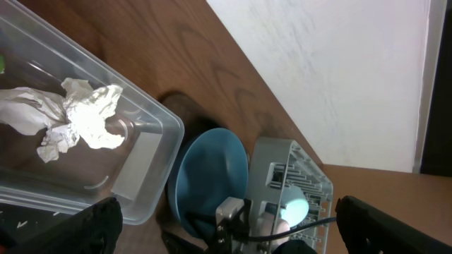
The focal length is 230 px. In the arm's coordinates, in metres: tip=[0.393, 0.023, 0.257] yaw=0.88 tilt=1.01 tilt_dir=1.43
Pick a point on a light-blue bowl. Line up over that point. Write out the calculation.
Light-blue bowl: pixel (207, 179)
Spot straight below the gripper: (35, 156)
Gap right in the picture ≈ 0.281 m
Gap up in the picture ≈ -0.073 m
Picture right, in the arm's axes = (cos(yaw), sin(yaw)) = (cos(0.88), sin(0.88)) = (0.637, 0.771)
Picture up, in the arm's axes = (-sin(yaw), cos(yaw)) = (-0.771, 0.637)
Move = gap right × picture right + gap up × picture up = 0.281 × (0.637, 0.771) + (-0.073) × (-0.771, 0.637) = (0.235, 0.170) m
New position = tip + move = (0.393, 0.023) + (0.235, 0.170) = (0.628, 0.193) m
Length of the move = √(0.235² + 0.170²) = 0.290 m
Lined up already (within 0.02 m)? 0.290 ≥ 0.02, so no
